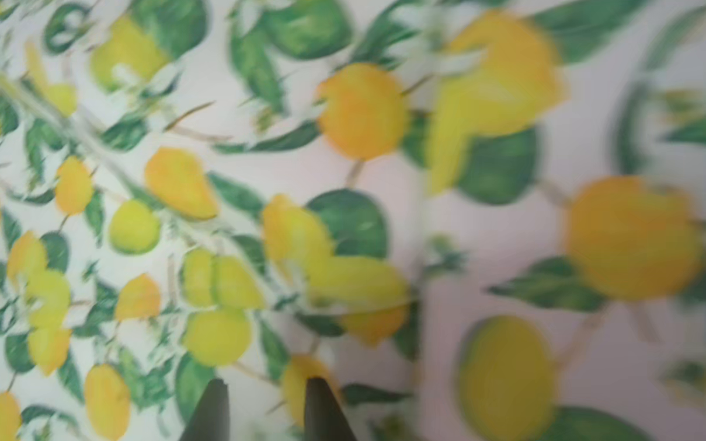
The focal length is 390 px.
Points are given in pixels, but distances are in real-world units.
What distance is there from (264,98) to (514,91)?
0.06 m

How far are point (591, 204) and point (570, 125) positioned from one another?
18mm

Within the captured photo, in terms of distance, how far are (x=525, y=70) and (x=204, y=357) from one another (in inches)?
4.65

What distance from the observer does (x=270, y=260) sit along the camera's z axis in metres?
0.12

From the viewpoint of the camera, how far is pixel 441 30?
106mm

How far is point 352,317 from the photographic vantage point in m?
0.12

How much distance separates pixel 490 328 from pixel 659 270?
0.123 feet

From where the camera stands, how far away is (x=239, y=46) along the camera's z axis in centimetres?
10.8

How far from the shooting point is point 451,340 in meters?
0.11

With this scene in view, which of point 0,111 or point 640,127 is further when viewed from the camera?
point 0,111

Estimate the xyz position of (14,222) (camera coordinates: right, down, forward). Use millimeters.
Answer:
(-148, 2, 146)

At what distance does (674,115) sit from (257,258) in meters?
0.10

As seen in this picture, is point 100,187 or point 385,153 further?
point 100,187

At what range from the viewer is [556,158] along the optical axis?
106mm

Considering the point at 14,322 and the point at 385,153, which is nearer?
the point at 385,153

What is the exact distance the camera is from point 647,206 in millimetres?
105

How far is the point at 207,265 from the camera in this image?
12.4 centimetres

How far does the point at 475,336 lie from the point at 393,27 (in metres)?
0.08

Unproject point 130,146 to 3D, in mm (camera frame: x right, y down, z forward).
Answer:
(-76, -24, 120)

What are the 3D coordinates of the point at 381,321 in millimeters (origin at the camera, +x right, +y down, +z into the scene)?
(6, 26, 116)

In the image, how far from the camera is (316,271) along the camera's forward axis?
0.11 m
